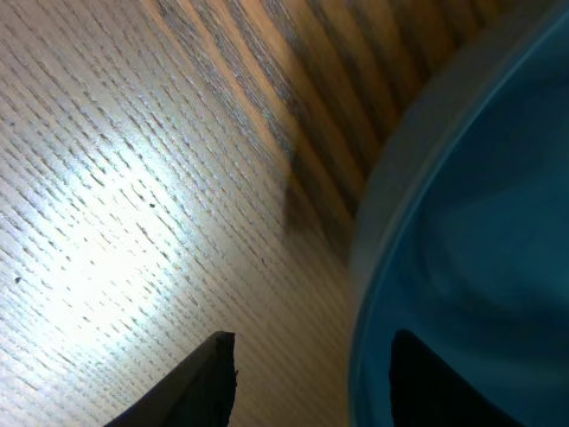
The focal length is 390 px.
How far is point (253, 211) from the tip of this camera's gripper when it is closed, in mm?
49

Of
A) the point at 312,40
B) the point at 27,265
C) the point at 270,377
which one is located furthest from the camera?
the point at 270,377

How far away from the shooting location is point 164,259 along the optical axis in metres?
0.132

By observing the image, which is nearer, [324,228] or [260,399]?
[324,228]

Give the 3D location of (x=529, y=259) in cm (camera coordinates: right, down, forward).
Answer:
(8.8, 1.6, 13.3)

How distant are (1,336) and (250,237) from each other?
3.78 inches

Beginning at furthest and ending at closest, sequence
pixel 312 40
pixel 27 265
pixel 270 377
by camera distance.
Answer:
pixel 270 377, pixel 27 265, pixel 312 40

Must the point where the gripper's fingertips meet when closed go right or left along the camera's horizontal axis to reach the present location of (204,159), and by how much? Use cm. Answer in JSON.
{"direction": "left", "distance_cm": 2.9}

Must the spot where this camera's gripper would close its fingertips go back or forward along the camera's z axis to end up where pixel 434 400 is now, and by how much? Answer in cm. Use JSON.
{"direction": "back", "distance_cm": 3.2}

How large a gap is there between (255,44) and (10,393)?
0.512ft

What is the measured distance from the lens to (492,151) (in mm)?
118

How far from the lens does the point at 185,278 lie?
13.5 cm

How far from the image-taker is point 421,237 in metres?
0.127

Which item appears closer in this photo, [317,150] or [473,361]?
[317,150]

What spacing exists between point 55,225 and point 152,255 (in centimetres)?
3.1

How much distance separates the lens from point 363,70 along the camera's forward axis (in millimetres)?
112

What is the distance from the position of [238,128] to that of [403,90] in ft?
0.168

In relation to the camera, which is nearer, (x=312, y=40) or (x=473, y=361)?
(x=312, y=40)

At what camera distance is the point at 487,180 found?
121 millimetres

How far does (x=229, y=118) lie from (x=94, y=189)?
4.8 cm

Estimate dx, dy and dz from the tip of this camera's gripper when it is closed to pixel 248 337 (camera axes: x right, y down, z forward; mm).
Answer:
(-18, 13, 52)

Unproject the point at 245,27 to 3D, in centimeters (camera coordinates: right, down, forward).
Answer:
(-1.0, -5.1, 10.6)

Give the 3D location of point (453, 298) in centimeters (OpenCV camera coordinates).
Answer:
(6.2, 3.1, 13.7)

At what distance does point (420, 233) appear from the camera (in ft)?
0.415

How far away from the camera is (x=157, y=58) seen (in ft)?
0.356

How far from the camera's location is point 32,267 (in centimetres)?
13.1

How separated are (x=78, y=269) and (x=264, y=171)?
0.071m
